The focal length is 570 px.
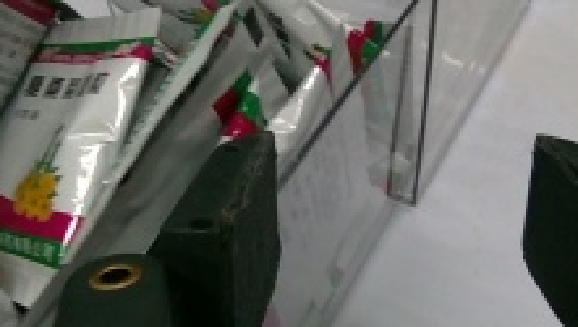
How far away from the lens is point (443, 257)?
0.733ft

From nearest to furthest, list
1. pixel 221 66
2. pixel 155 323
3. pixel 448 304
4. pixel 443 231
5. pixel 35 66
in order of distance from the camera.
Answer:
pixel 155 323, pixel 221 66, pixel 35 66, pixel 448 304, pixel 443 231

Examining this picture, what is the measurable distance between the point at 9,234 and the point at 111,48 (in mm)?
56

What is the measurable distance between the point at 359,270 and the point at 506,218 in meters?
0.068

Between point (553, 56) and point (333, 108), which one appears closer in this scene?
point (333, 108)

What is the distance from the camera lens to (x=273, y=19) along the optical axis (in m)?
0.215

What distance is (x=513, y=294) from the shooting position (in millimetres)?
209

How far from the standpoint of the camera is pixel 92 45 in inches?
6.86

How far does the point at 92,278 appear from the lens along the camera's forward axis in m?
0.070

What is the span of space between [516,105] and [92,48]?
0.204m

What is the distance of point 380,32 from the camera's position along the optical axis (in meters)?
0.202

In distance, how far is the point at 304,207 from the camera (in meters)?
0.142

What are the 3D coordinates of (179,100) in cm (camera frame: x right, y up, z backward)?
(-2.4, 1.4, -12.9)

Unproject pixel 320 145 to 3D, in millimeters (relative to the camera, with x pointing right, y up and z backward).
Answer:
(8, 4, -136)

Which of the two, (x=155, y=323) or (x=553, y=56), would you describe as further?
(x=553, y=56)

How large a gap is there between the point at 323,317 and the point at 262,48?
99 millimetres

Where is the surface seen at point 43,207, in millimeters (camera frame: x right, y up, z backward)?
(-61, -11, -151)

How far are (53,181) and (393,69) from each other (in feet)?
0.317

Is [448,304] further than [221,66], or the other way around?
[448,304]

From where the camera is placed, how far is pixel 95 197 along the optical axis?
0.439 feet

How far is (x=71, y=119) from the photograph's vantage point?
0.524 feet

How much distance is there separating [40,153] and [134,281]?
0.356 feet

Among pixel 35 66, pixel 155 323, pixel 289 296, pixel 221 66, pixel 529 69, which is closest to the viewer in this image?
pixel 155 323
